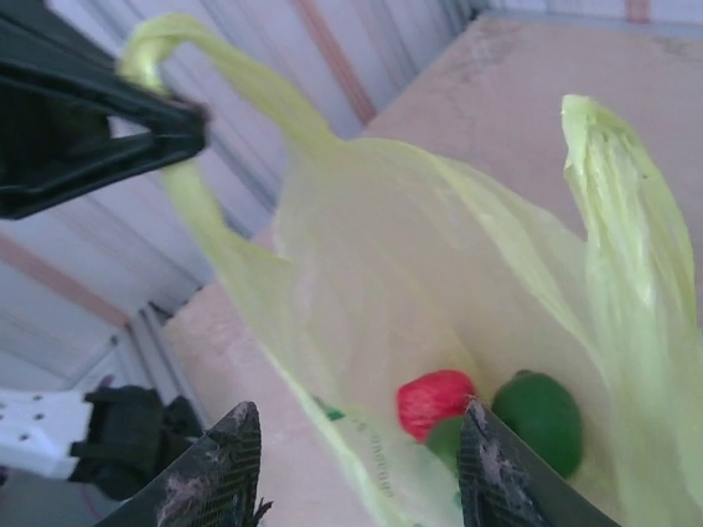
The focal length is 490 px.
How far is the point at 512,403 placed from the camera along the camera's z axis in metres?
0.361

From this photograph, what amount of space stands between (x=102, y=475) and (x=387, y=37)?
72.5 cm

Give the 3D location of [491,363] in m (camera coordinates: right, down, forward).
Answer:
(0.126, 0.090, 0.435)

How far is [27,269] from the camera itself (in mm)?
658

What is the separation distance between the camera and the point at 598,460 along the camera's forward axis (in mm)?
354

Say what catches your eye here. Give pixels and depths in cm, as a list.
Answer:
- green fruit [537, 419]: 34.6 cm
- red fruit [434, 401]: 39.8 cm

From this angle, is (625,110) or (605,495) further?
(625,110)

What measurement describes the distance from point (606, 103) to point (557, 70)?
10.4 centimetres

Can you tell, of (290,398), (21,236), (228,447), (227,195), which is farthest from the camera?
(227,195)

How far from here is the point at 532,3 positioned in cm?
74.9

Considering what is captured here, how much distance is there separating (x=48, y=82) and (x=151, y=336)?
0.629 m

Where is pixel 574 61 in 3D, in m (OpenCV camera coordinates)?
(0.291, -0.264, 0.629)

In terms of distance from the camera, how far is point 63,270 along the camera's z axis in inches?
26.98

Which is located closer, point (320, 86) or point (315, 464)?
point (315, 464)

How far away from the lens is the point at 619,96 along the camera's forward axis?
0.558 metres

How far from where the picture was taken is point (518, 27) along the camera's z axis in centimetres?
72.9

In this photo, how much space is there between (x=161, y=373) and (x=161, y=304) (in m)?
0.161

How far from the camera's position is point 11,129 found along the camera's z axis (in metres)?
0.166
